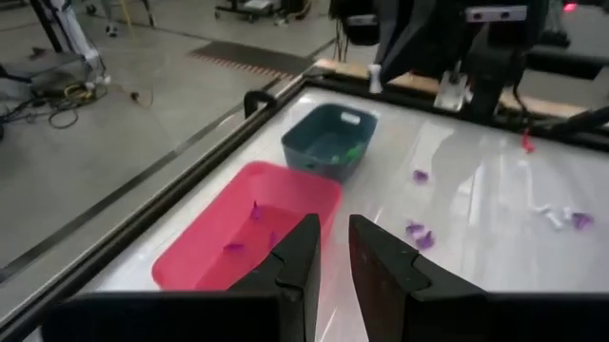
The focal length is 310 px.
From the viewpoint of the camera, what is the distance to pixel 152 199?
15.97 inches

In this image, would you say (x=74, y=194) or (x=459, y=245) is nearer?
(x=459, y=245)

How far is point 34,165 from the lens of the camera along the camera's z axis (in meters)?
1.81

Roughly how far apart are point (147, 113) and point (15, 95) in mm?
1127

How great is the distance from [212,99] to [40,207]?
1312 millimetres

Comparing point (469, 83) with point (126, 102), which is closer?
point (469, 83)

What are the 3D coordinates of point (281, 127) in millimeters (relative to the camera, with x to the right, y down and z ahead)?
(-48, -85, 569)

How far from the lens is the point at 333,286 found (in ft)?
1.08

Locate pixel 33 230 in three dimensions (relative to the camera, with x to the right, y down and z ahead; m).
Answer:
(-1.300, 0.269, 1.450)

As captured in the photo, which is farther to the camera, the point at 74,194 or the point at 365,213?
the point at 74,194

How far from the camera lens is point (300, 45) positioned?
11.013 feet

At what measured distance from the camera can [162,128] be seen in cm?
212.0

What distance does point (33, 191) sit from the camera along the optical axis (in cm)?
164.3

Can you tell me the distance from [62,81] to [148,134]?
1.24 m

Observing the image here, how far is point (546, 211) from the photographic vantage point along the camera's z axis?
0.42m

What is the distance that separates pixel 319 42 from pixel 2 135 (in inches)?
112.14

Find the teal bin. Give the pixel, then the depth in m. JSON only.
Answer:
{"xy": [329, 140], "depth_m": 0.530}

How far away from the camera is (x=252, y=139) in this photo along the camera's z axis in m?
0.54
